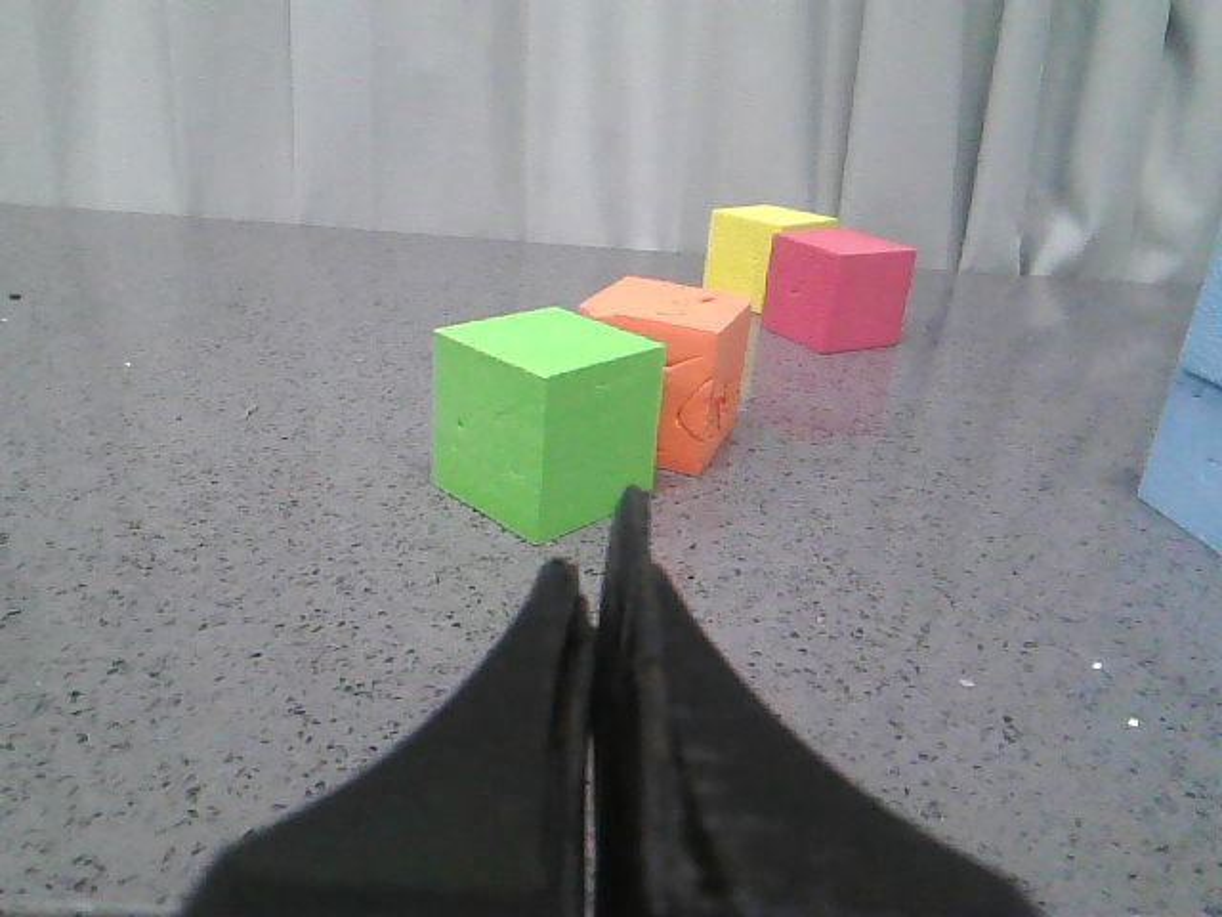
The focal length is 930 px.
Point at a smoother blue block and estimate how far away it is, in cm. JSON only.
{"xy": [1180, 486], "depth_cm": 36.9}
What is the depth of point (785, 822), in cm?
6.6
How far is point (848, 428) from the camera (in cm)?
44.0
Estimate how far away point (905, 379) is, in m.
0.516
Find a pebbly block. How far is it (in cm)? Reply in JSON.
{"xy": [837, 281], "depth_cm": 52.6}
